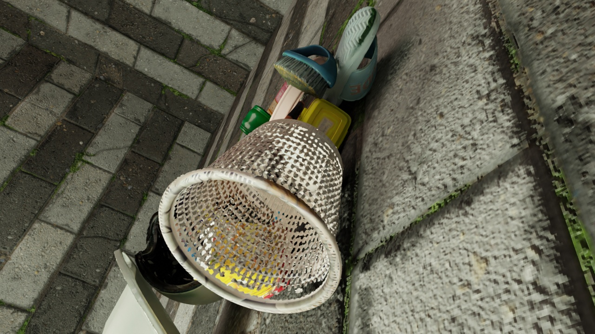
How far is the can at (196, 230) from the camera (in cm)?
73.6
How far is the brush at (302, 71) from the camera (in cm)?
65.6
